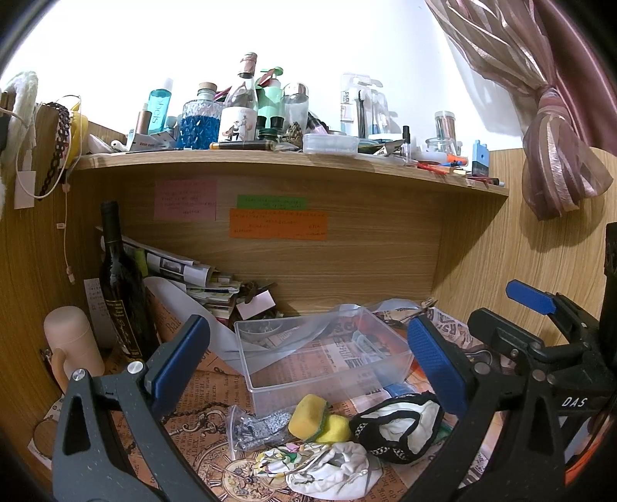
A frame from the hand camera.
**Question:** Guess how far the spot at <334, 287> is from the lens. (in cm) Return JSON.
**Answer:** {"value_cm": 54.8}

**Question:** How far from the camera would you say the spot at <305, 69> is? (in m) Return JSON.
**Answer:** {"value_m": 0.433}

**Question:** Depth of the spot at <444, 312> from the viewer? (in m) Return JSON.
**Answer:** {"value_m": 0.532}

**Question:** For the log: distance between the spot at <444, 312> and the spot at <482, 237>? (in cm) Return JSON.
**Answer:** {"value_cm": 22.5}

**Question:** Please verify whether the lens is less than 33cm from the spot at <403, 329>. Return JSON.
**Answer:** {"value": false}

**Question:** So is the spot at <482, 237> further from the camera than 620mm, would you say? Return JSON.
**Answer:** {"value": false}

